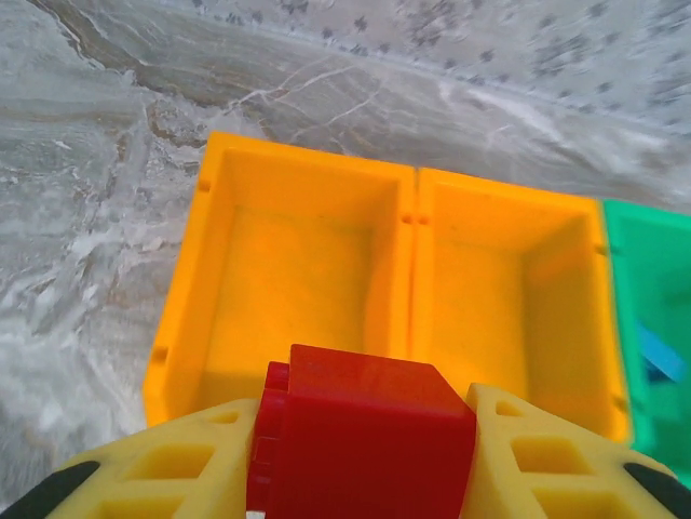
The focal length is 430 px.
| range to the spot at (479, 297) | 0.310 m |
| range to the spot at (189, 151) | 0.315 m |
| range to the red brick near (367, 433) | 0.069 m |
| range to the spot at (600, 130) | 0.390 m |
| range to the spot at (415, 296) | 0.222 m |
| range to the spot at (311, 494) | 0.070 m |
